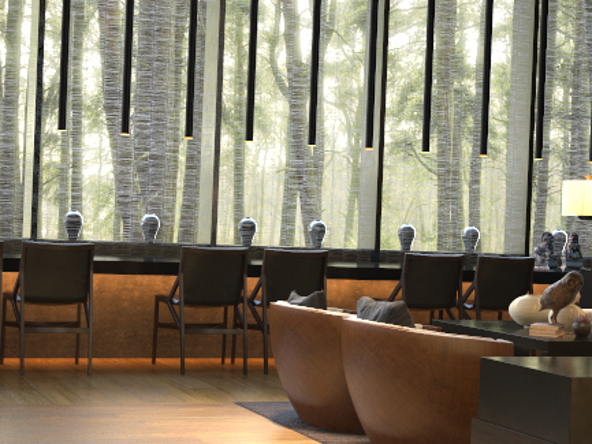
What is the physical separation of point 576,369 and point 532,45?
711 cm

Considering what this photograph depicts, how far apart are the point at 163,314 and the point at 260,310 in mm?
740

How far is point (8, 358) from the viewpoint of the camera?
811 cm

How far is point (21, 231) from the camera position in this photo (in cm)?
939

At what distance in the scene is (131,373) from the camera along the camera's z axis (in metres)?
7.65

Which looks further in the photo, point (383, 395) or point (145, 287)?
point (145, 287)

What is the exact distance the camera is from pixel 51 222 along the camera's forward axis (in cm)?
2243

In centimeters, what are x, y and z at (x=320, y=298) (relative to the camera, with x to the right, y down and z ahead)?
(12, 37, 589)

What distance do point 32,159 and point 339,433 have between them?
451cm

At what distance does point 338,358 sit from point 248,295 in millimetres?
2730

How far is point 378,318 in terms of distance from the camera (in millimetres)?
5160

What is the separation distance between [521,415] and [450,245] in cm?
2144

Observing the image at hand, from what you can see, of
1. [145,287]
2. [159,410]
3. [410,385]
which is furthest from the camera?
[145,287]

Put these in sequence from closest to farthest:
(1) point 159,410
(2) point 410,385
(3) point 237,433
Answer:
(2) point 410,385
(3) point 237,433
(1) point 159,410

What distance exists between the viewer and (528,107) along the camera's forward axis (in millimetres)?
11151

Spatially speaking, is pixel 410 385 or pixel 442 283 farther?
pixel 442 283

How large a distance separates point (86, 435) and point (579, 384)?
2323 millimetres

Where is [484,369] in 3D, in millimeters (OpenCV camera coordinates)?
(715, 564, 4698)

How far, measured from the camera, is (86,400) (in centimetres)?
645

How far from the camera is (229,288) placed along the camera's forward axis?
796 centimetres

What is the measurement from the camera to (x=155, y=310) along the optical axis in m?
8.19

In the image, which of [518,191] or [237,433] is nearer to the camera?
[237,433]

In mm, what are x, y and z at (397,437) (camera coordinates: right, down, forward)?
(419, 905, 5119)
